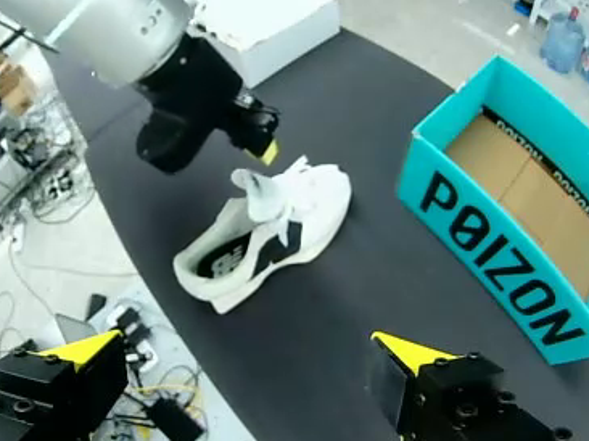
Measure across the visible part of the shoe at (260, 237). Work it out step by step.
True size ≈ 25.0 cm
Edges: (213, 306), (310, 166)
Apparent size = √((310 − 213)² + (306 − 166)²) = 170 px
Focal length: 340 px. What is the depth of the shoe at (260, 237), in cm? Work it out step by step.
Depth = focal length × true size / apparent size = 340 × 25.0 / 170 = 50.0 cm
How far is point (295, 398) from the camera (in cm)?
42.6
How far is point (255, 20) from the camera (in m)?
0.667
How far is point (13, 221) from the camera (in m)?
1.783
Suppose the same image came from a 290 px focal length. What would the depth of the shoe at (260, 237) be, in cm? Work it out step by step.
Depth = focal length × true size / apparent size = 290 × 25.0 / 170 = 42.6 cm
